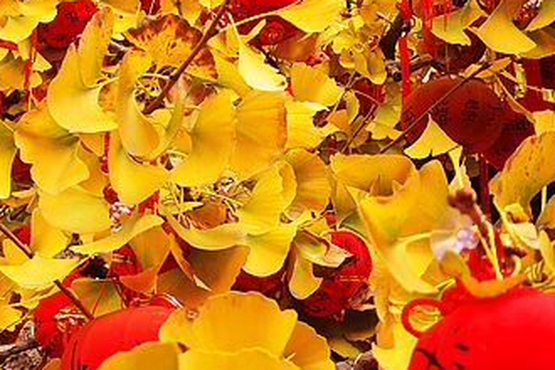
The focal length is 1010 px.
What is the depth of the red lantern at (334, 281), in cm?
91.5
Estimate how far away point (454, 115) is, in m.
0.910
